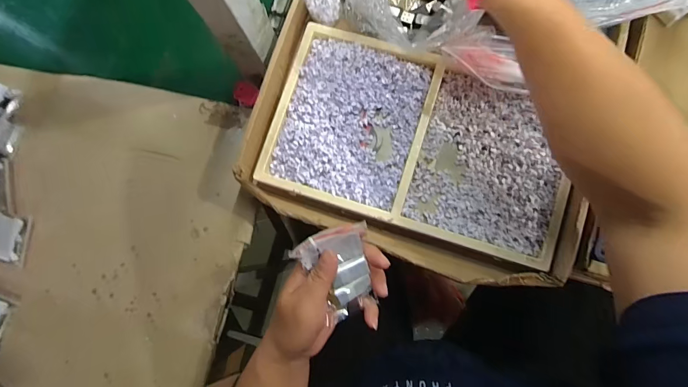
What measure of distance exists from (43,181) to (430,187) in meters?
0.485

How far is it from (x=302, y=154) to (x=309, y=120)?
0.129 ft

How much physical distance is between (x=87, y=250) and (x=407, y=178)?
1.319ft

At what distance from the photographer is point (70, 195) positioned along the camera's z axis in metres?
0.441

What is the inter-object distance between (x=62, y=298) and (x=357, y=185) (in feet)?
1.279

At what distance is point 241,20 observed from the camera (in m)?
0.323

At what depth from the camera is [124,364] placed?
1.355 feet

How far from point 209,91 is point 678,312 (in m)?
0.553

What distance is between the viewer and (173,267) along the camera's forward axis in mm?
417

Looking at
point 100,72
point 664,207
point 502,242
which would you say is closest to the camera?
point 664,207

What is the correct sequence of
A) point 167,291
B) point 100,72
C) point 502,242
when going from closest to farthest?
point 502,242 → point 167,291 → point 100,72

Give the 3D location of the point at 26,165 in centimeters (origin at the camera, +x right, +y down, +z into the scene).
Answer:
(-41.2, -3.7, 45.6)

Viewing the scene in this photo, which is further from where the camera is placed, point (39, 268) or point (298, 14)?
point (39, 268)

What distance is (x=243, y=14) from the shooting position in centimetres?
32.4

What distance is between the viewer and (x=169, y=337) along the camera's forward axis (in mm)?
410

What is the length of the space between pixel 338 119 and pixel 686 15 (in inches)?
16.03

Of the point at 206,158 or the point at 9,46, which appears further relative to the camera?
the point at 9,46

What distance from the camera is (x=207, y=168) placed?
1.424 feet

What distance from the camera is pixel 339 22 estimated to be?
438 millimetres

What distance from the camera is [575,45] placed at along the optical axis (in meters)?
0.239

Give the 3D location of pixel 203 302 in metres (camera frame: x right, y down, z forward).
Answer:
(-0.163, 0.127, 0.409)

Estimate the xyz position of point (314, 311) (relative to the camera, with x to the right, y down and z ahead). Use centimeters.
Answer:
(-2.4, 9.7, 29.0)

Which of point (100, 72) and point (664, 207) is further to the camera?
point (100, 72)
